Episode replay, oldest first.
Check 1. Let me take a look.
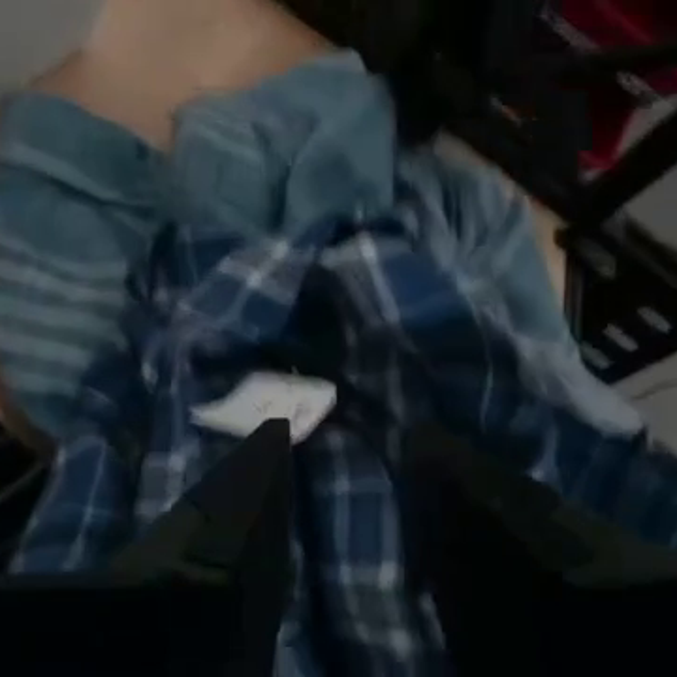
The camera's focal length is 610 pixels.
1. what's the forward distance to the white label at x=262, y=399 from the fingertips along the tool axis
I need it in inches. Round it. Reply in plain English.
About 4 in, forward only.
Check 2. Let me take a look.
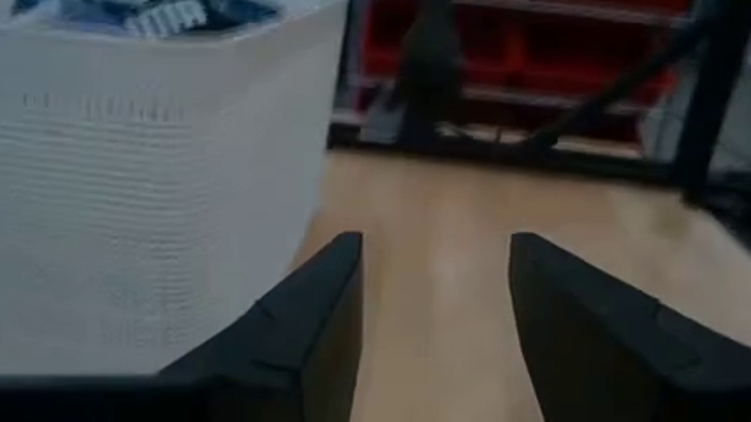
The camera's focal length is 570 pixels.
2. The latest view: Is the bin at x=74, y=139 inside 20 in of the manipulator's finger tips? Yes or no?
Yes
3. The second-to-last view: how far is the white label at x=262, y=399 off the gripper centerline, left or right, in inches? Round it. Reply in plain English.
My estimate is 1 in left.
